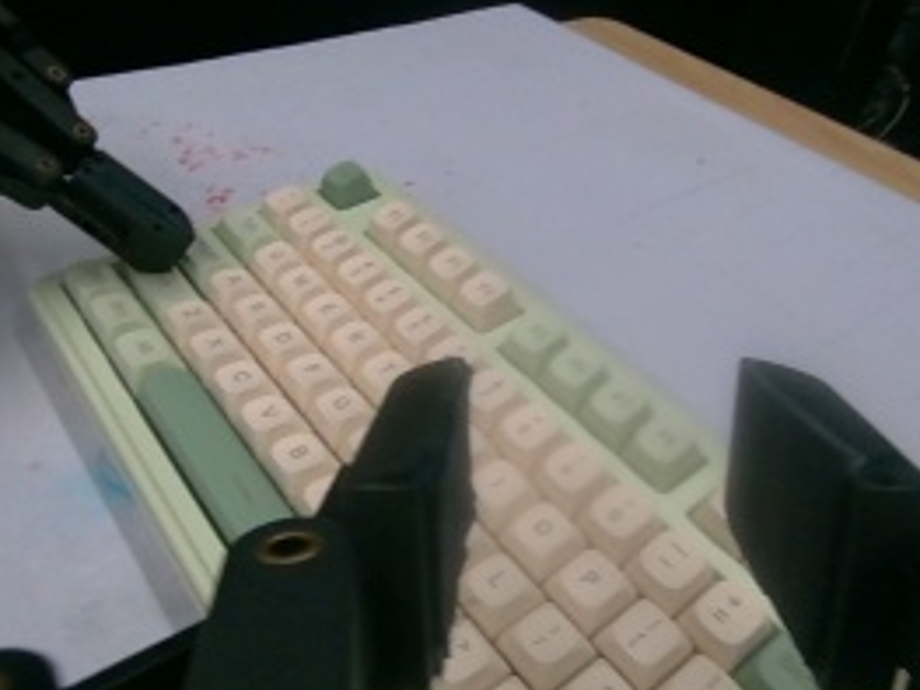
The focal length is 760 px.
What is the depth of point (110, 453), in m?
0.243
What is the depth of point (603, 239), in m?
0.362
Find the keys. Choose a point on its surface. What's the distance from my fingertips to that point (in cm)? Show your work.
Where the fingertips would meet: pixel (600, 443), depth: about 11.2 cm
Keys: pixel (571, 586), depth: about 18.8 cm
Forward = object depth - fingertip depth = 18.8 - 11.2 = 7.6 cm
Right of the fingertips: about -0.1 cm
Down from the fingertips: about 4.0 cm
Total distance = sqrt(forward^2 + right^2 + down^2) = sqrt(7.6^2 + (-0.1)^2 + 4.0^2) = 8.6 cm
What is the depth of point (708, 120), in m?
0.470
